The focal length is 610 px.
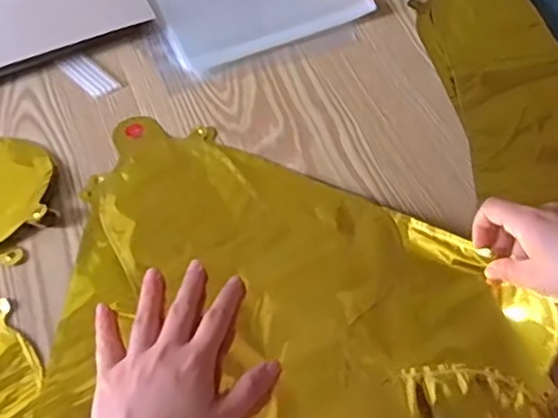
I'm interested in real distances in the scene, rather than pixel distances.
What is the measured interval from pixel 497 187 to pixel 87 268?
1.127ft

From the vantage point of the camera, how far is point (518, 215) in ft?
1.344

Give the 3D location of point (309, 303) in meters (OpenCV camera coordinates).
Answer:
(0.025, 0.071, 0.481)

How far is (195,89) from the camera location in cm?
60.1

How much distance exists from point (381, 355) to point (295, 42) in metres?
0.332

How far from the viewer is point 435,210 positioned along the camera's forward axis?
0.513 meters

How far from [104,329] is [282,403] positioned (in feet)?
0.462

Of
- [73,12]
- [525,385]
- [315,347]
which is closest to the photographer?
[525,385]

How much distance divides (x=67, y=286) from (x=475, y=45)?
0.440 meters

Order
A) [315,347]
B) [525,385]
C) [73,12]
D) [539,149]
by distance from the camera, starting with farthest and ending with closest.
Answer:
[73,12]
[539,149]
[315,347]
[525,385]

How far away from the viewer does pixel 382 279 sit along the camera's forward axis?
1.569 feet

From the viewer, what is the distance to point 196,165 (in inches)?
21.86

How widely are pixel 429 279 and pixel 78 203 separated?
297 millimetres

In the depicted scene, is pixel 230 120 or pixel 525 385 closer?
pixel 525 385

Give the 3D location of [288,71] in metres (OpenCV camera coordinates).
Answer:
(0.010, -0.137, 0.604)

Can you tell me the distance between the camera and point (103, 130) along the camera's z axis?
584mm

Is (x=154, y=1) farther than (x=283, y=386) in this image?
Yes

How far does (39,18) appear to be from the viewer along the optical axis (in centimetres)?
65.0

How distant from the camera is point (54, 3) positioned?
66.0cm

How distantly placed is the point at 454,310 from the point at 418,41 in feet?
0.977

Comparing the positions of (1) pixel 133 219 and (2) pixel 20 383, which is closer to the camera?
(2) pixel 20 383

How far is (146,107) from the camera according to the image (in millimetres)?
596

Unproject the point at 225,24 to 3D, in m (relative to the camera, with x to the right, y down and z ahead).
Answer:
(-0.053, -0.192, 0.638)
